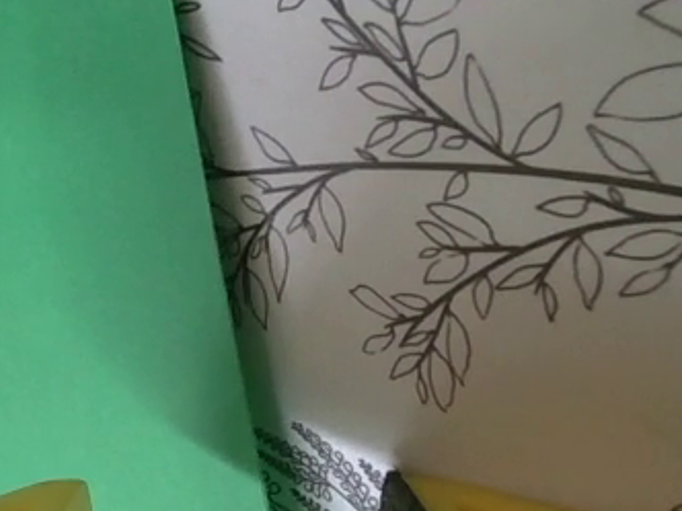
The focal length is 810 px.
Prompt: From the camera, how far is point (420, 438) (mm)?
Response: Somewhere near 90 millimetres.

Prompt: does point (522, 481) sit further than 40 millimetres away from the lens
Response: Yes

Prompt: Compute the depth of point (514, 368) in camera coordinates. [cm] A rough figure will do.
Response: Maybe 8 centimetres.

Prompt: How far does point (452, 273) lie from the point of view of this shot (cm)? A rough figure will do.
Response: That's 8 centimetres.

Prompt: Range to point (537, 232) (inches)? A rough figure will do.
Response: Roughly 3 inches from the viewpoint.

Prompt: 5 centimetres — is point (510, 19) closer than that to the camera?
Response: No

